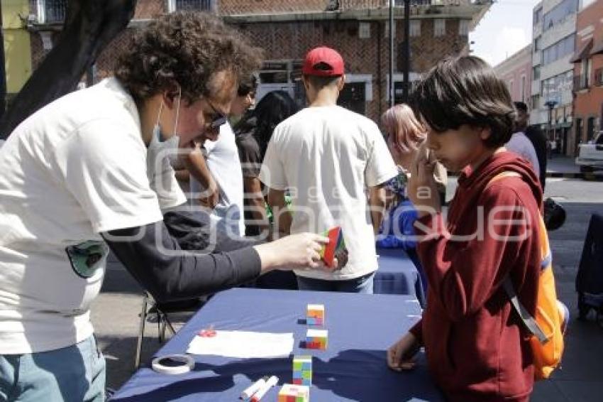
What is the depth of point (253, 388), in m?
1.513
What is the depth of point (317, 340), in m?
1.838
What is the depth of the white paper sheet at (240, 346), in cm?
187.0
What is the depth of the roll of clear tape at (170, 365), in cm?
170.2
